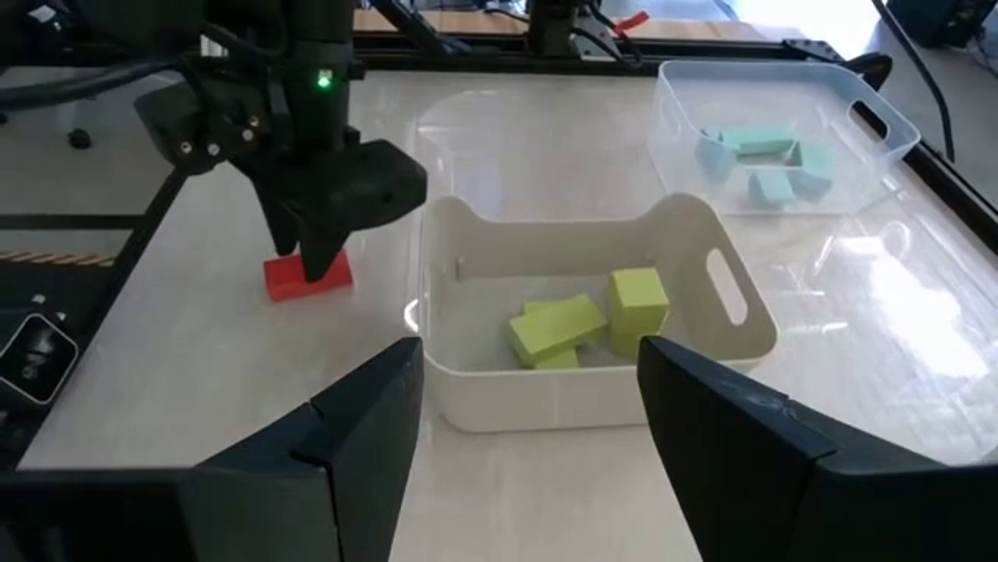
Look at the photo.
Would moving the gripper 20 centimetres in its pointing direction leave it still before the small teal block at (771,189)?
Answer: Yes
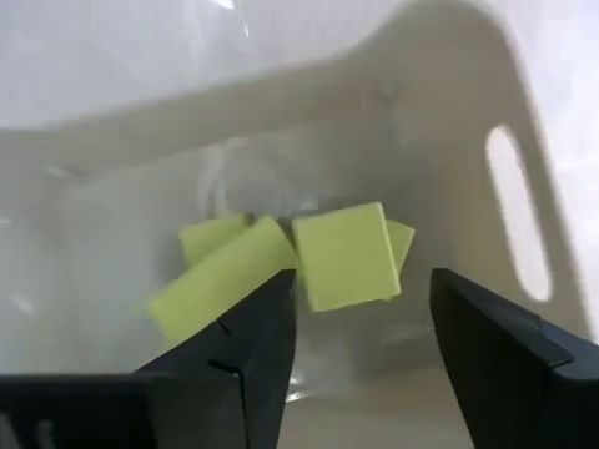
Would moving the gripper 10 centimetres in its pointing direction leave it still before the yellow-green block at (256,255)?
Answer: No
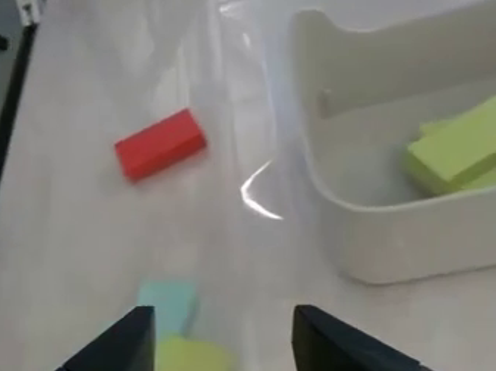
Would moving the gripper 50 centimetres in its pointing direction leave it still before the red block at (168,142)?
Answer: No
